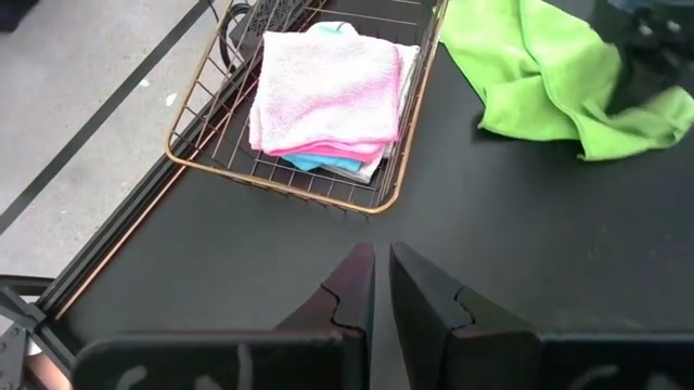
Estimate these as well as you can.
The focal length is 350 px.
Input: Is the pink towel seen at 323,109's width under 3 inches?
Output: no
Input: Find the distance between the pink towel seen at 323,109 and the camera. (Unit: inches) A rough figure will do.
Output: 15
